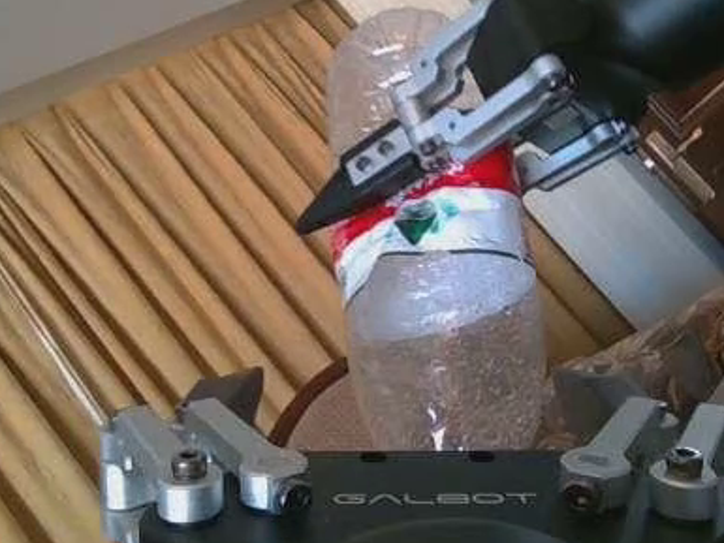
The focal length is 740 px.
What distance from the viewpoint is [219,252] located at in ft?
8.187

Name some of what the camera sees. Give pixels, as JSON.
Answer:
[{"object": "bottle", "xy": [439, 320]}]

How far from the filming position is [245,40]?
2919mm

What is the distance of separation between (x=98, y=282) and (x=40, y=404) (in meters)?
0.410

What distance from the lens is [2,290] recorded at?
2159 millimetres

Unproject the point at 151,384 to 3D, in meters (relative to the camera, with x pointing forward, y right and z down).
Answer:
(2.225, -0.622, 0.331)

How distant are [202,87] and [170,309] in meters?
0.898

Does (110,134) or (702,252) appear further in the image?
(110,134)

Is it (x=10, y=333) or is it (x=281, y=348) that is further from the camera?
(x=281, y=348)

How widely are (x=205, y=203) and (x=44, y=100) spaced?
0.626 m

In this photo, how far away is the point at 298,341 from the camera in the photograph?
2465mm

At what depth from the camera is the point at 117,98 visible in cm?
259.9

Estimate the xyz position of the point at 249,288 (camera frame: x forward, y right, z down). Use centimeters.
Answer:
(248.0, -37.4, 5.4)

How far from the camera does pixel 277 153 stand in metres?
2.746

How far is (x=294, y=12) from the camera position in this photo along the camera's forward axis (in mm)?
3076

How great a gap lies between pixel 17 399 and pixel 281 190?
3.615 feet

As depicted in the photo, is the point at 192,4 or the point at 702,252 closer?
the point at 702,252

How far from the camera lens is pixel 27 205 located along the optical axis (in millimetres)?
2319
